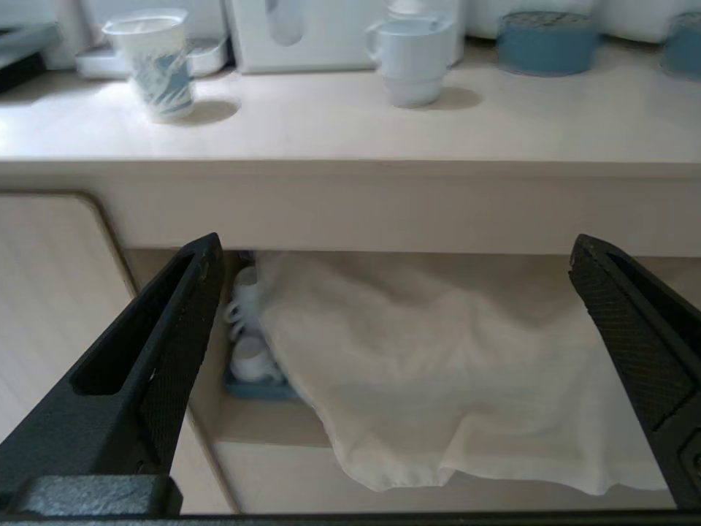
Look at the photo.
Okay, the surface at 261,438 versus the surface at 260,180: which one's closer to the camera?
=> surface at 260,180
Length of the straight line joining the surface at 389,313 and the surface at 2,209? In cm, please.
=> 49.0
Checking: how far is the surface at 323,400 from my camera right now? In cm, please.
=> 72.2
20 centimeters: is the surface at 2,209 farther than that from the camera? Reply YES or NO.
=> YES
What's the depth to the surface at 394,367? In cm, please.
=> 72.4
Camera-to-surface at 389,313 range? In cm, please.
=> 71.9
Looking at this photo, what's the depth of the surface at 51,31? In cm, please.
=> 64.0
